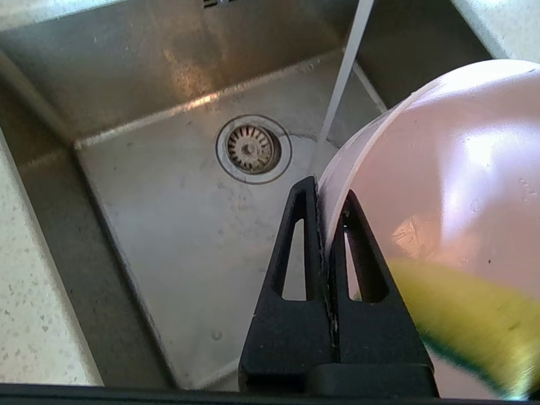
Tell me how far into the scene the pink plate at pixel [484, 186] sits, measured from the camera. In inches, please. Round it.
I'd estimate 6 inches.
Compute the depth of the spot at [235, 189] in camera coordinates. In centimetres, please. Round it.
It's 54 centimetres away.
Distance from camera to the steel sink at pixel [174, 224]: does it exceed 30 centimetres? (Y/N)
Y
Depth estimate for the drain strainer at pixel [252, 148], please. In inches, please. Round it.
22 inches.
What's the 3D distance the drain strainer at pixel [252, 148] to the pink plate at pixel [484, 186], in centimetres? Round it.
Roughly 43 centimetres.
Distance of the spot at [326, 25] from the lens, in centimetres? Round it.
Approximately 52 centimetres.
